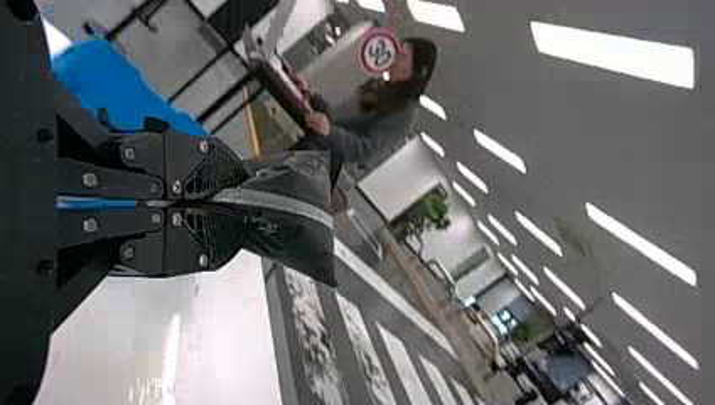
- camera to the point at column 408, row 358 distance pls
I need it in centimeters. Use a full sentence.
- The distance from the camera to the point at column 408, row 358 is 366.1 centimeters.
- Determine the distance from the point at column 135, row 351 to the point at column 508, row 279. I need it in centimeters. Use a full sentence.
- The 3D distance between the point at column 135, row 351 and the point at column 508, row 279 comes to 715.4 centimeters.
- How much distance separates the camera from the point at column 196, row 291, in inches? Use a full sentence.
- The z-distance from the camera to the point at column 196, row 291 is 18.4 inches.
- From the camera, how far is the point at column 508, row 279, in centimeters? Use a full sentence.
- From the viewpoint of this photo, the point at column 508, row 279 is 674.1 centimeters away.
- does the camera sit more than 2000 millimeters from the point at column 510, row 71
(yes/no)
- Yes
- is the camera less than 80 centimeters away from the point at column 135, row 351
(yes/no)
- Yes
